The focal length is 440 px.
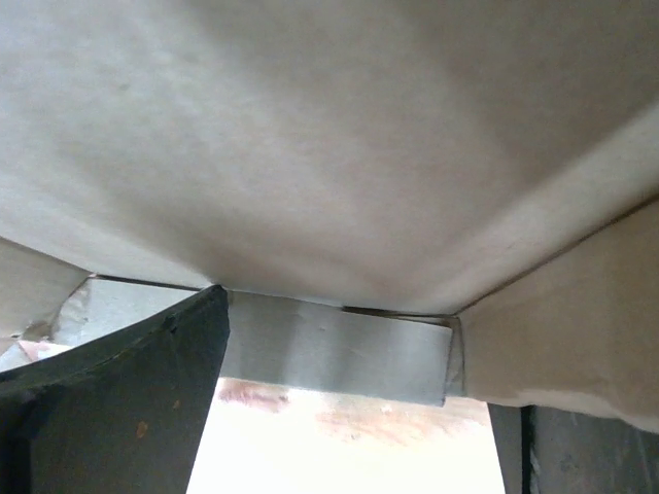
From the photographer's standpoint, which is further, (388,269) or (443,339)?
(443,339)

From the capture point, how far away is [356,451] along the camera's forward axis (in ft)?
0.529

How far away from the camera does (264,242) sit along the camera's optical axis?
0.333 ft

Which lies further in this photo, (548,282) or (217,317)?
(217,317)

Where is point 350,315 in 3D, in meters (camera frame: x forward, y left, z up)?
(0.147, -0.007, -0.023)

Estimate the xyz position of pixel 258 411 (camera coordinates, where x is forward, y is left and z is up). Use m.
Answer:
(0.165, 0.025, -0.060)

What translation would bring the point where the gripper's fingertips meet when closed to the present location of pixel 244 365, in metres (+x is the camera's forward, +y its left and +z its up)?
(0.005, 0.036, -0.024)

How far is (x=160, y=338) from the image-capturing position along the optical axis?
105 millimetres

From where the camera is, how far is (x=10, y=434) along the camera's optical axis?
64 millimetres

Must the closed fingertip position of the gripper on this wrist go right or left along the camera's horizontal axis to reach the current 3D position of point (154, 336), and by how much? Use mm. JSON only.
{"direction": "left", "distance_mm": 47}

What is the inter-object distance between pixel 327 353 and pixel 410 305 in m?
0.035

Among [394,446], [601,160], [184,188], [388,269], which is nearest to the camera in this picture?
[601,160]

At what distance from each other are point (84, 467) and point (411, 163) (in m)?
0.075

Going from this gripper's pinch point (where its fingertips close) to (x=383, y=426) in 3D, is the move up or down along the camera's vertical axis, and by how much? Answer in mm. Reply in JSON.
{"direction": "down", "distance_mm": 48}

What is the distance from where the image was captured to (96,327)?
16.4 cm

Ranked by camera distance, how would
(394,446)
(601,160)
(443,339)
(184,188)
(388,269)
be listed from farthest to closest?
1. (394,446)
2. (443,339)
3. (388,269)
4. (184,188)
5. (601,160)

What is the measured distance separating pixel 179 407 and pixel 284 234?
5.6 cm

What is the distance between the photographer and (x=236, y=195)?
8.1cm

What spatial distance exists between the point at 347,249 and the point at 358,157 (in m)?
0.037

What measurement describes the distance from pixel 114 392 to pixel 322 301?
7.1 cm

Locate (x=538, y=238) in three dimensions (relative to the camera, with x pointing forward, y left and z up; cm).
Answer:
(7.7, -3.8, 0.2)

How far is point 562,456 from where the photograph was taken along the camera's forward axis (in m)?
0.076

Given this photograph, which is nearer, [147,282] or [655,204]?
[655,204]

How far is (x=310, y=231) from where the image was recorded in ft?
0.299

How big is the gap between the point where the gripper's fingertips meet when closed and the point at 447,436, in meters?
0.064

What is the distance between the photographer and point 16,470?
67mm
